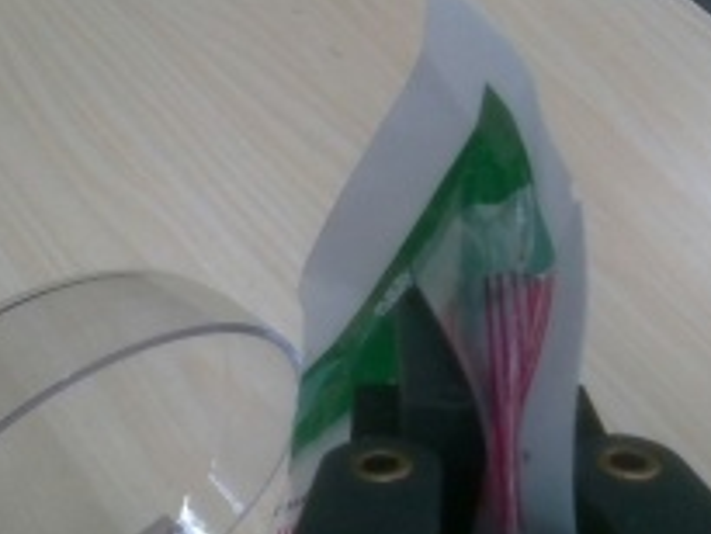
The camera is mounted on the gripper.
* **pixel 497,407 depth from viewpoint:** 3.1 inches
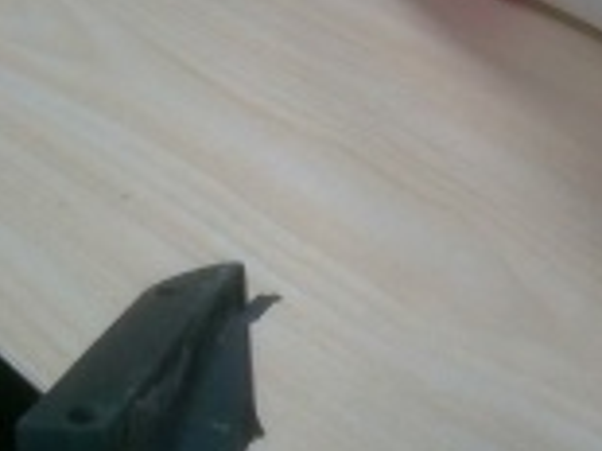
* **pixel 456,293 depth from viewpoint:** 6.3 inches
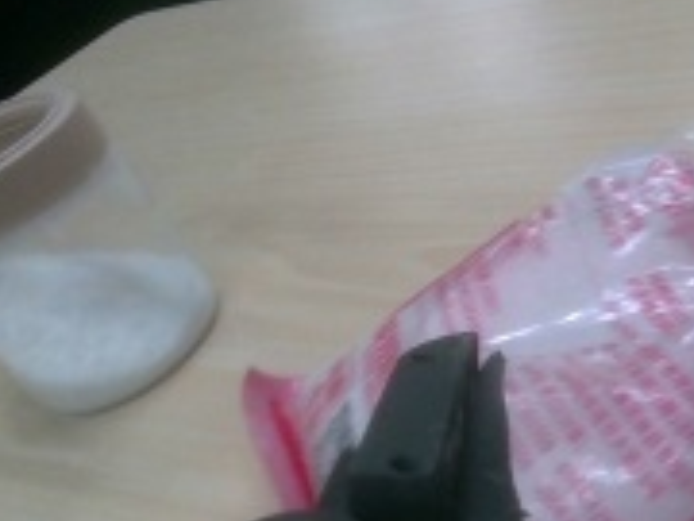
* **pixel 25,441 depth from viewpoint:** 13.5 inches
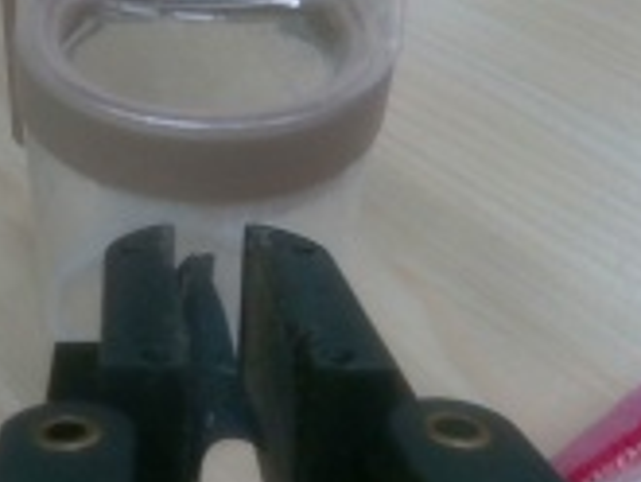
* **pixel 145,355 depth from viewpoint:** 3.1 inches
